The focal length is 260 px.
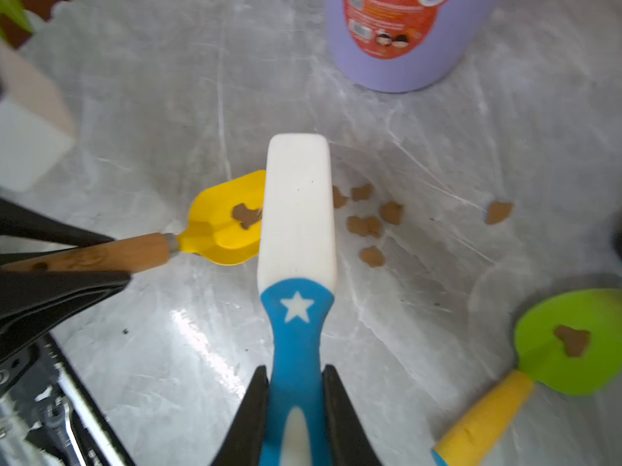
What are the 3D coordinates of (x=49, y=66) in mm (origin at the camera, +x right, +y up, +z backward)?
(-368, 219, -339)

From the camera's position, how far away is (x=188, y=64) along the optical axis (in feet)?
1.076

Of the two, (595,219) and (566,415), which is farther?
(595,219)

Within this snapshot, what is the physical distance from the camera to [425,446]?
0.241m

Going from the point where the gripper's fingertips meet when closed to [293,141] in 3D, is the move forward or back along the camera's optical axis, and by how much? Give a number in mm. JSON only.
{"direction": "forward", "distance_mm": 48}

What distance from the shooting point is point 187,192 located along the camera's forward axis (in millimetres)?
294

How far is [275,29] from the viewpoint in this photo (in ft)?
1.091

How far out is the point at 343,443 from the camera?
0.064 m

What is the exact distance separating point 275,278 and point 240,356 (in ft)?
0.628

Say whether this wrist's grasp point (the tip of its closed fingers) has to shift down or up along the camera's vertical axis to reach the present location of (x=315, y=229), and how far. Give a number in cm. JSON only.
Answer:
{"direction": "up", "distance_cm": 5.2}

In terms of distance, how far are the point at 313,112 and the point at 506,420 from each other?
324 millimetres

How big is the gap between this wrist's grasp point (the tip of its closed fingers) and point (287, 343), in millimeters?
18

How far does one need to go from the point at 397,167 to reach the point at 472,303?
0.145 m

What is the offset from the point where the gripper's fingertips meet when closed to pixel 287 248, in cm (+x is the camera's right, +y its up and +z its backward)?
(-0.4, 4.4, -1.7)

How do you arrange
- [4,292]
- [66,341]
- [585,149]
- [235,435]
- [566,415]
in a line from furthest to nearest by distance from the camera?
[585,149] → [66,341] → [566,415] → [4,292] → [235,435]

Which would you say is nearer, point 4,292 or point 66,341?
point 4,292

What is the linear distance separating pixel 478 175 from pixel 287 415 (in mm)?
296

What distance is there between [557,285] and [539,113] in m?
0.168

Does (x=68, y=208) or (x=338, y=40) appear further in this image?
(x=68, y=208)

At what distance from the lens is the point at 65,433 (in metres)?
0.247

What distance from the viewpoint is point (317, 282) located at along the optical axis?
4.15 inches

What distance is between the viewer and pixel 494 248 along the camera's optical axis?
271 mm

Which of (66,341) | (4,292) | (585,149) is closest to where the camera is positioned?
(4,292)

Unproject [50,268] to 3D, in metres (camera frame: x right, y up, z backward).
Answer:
(-0.142, -0.018, -0.132)

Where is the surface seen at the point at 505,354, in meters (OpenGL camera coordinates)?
(0.176, -0.104, -0.253)

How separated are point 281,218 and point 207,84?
28.8 cm

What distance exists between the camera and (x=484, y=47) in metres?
0.315
